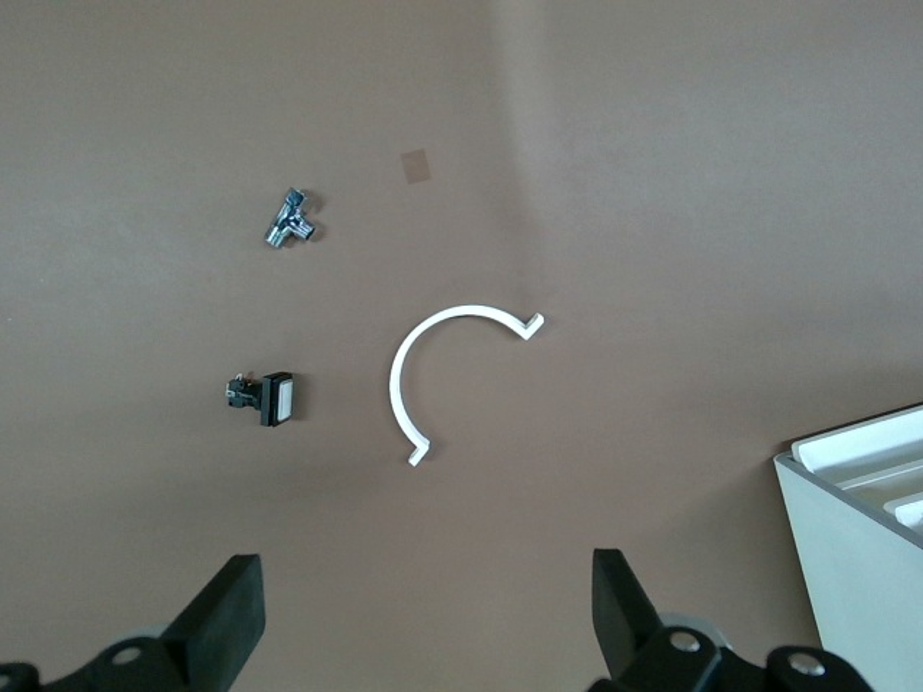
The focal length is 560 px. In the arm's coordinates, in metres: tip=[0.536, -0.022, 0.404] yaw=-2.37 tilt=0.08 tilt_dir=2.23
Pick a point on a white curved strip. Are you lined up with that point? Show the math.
White curved strip: pixel (463, 310)
Spot straight below the gripper: (459, 345)
Gap right in the image: about 0.004 m
Gap up in the image: about 0.036 m
Image right, in the arm's axes = (cos(yaw), sin(yaw)) = (cos(-2.37), sin(-2.37)) = (-0.717, -0.697)
Image up, in the arm's axes = (-sin(yaw), cos(yaw)) = (0.697, -0.717)
Move = gap right * image right + gap up * image up = 0.004 * (-0.717, -0.697) + 0.036 * (0.697, -0.717) = (0.022, -0.029) m
New position = tip + move = (0.536, -0.022) + (0.022, -0.029) = (0.558, -0.051) m
Length of the move = sqrt(0.022^2 + (-0.029)^2) = 0.036 m
Lined up (within 0.02 m)? 0.036 >= 0.02, so no
